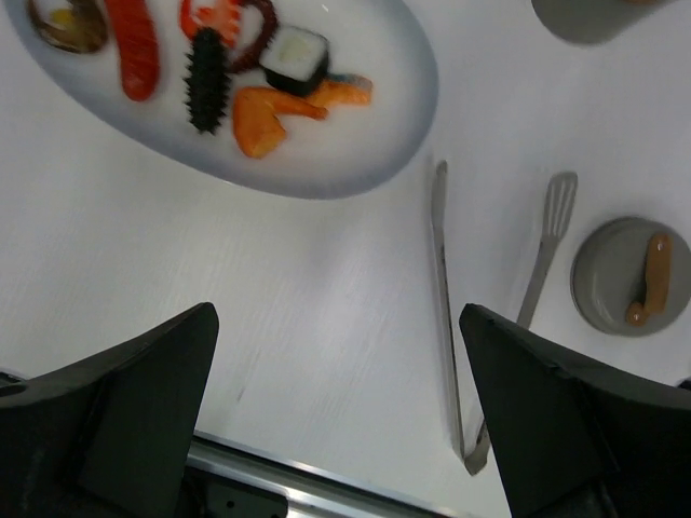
The food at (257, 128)'s position minus the fingertip position, in camera axes x forward, y right, z down, units of centimetres: what is it? Answer: (16.0, -6.4, -11.8)
